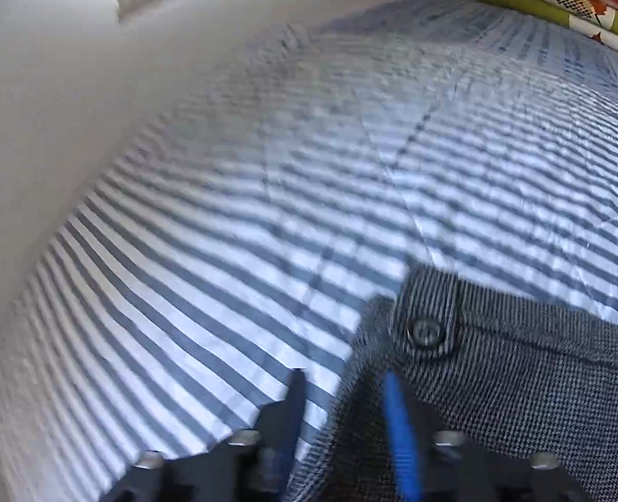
<question>I'm trying to tell which is farther from the camera, pixel column 506, row 462 or pixel column 464, row 101.</question>
<answer>pixel column 464, row 101</answer>
<question>Could you work out the distance between pixel column 506, row 462 and pixel column 222, row 145? Don't use digits.</question>
<answer>thirty-six centimetres</answer>
<question>Can you tell how far pixel column 583, row 343 is from the camera? Don't use digits.</question>
<answer>thirteen centimetres</answer>
<question>From where this photo was taken, how far away is pixel column 240, row 126? Don't use digits.</question>
<answer>thirty-five centimetres</answer>
<question>I want to know how far pixel column 557, row 346 is from the camera. Don't use digits.</question>
<answer>thirteen centimetres</answer>
<question>What distance separates pixel column 222, row 145 from the camera? Don't use digits.</question>
<answer>thirty-three centimetres</answer>
<question>Tell me the distance from the camera to pixel column 390, row 494. Don't use digits.</question>
<answer>eleven centimetres</answer>
<question>Could you tell me how far apart pixel column 557, row 346 and pixel column 464, row 101 really are? Don't use digits.</question>
<answer>twenty-eight centimetres</answer>
